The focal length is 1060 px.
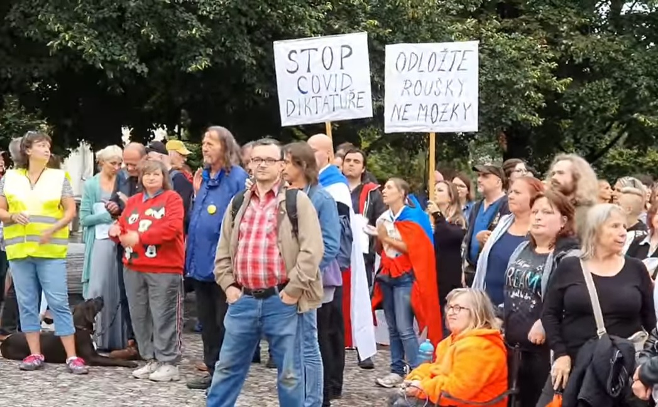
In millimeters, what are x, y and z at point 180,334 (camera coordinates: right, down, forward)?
(-1173, 1030, 8367)

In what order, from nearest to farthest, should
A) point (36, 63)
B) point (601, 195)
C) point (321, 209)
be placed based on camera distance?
point (321, 209)
point (601, 195)
point (36, 63)

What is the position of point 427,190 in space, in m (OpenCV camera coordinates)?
(2.12, -0.27, 22.95)

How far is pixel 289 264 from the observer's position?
6.01m

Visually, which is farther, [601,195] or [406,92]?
[406,92]

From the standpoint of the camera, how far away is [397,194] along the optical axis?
8.33 metres

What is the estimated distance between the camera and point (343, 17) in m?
16.2

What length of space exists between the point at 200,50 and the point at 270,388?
7051 mm

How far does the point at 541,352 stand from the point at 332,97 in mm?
4111

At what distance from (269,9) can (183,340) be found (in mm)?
5854

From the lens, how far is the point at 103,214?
9.05m

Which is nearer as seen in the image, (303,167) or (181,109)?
(303,167)

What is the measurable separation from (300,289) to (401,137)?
1530 cm

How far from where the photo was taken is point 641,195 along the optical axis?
7.98 meters

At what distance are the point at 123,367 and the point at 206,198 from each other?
1.92 meters

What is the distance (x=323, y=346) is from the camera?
7211 mm

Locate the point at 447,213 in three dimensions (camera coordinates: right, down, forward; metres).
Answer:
(0.99, 0.08, 8.85)

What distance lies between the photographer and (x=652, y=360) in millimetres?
4527

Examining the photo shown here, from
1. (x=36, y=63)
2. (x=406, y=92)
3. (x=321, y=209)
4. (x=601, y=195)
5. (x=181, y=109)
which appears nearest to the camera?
(x=321, y=209)

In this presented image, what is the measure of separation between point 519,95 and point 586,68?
9.90ft

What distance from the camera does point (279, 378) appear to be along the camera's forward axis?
20.3ft

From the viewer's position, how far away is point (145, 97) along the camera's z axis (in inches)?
663

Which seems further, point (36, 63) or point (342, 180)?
point (36, 63)
